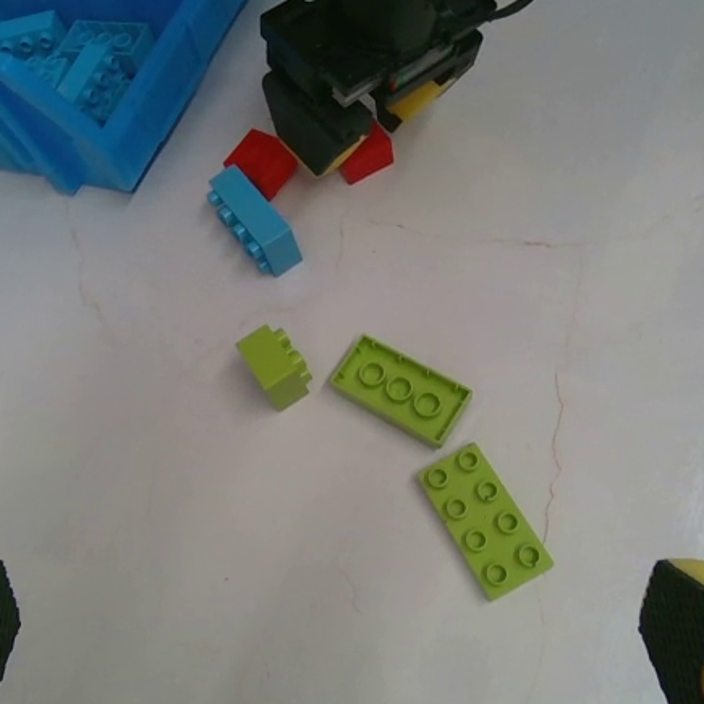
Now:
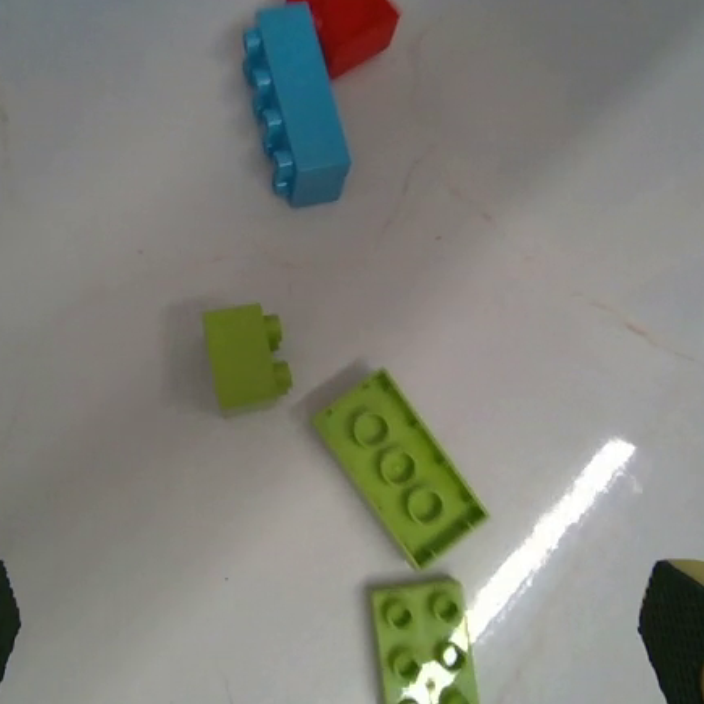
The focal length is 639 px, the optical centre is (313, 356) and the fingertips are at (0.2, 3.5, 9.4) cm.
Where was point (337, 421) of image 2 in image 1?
[349, 379]
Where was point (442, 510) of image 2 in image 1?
[439, 401]
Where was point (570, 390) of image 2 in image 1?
[502, 299]
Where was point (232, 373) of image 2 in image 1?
[264, 369]
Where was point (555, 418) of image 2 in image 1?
[499, 319]
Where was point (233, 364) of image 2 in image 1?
[263, 364]
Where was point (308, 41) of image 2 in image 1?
[244, 183]
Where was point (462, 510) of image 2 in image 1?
[455, 396]
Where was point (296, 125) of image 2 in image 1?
[253, 225]
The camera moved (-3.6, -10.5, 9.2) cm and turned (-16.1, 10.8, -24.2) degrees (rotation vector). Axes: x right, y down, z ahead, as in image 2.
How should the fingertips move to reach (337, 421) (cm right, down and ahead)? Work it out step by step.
In image 1: (349, 379)
Lens distortion: small
Without the rotation = (349, 379) rotated by (16.1, -10.8, 24.2) degrees = (256, 188)
Disparity in y = 188 - 421 = -233 px
Pixels from centre = 188 - 356 = -168 px
Depth = (focal length * move down - pixels from centre * move ahead) / disparity = (639 * (-10.5) - (-168) * 9.2) / (-233) = (-6709.5 - (-1545.6)) / (-233) = -5163.9 / (-233) = 22.2 cm
Right of the camera = (x - centre x) * depth / focal length = (337 - 313) * 22.2 / 639 = 0.8 cm
Down from the camera = (y - centre y) * depth / focal length = (421 - 356) * 22.2 / 639 = 2.3 cm
Offset = (right, down, depth) - fingertips = (0.8, 2.3, 22.2) - (0.2, 3.5, 9.4) = (0.6, -1.2, 12.8) cm
If I closed now, would that point be between the fingertips? no
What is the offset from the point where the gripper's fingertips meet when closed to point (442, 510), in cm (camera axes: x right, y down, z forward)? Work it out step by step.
In image 1: (439, 401)
Lens distortion: small
Without the rotation = (439, 401) rotated by (16.1, -10.8, 24.2) degrees = (329, 248)
Disparity in y = 248 - 510 = -262 px
Pixels from centre = 248 - 356 = -108 px
Depth = (focal length * move down - pixels from centre * move ahead) / disparity = (639 * (-10.5) - (-108) * 9.2) / (-262) = (-6709.5 - (-993.6)) / (-262) = -5715.9 / (-262) = 21.8 cm
Right of the camera = (x - centre x) * depth / focal length = (442 - 313) * 21.8 / 639 = 4.4 cm
Down from the camera = (y - centre y) * depth / focal length = (510 - 356) * 21.8 / 639 = 5.3 cm
Offset = (right, down, depth) - fingertips = (4.4, 5.3, 21.8) - (0.2, 3.5, 9.4) = (4.2, 1.8, 12.4) cm
If I closed now, would that point be between the fingertips? no
